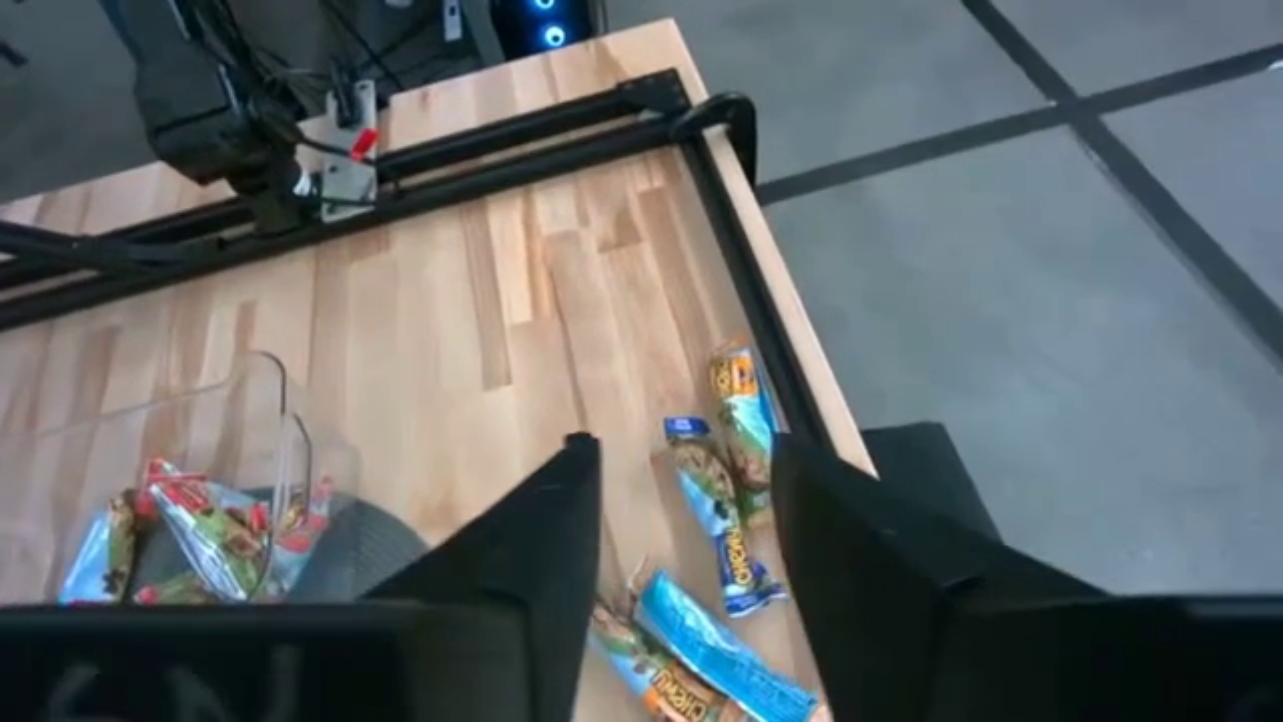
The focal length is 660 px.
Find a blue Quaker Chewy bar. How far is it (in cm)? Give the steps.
Pixel: (692, 634)
Opposite edges: (705, 678), (736, 639)
Apparent size = sqrt((736 - 705)^2 + (678 - 639)^2) = 50 px
True size: about 2.9 cm
Depth = focal length * true size / apparent size = 660 * 2.9 / 50 = 38.3 cm
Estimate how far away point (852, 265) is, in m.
1.51
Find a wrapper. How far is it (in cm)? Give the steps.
Pixel: (750, 590)
Opposite edges: (670, 418), (759, 608)
Apparent size = sqrt((759 - 670)^2 + (608 - 418)^2) = 210 px
True size: about 12.9 cm
Depth = focal length * true size / apparent size = 660 * 12.9 / 210 = 40.5 cm
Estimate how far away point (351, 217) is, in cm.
59.2
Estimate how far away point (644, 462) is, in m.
0.45
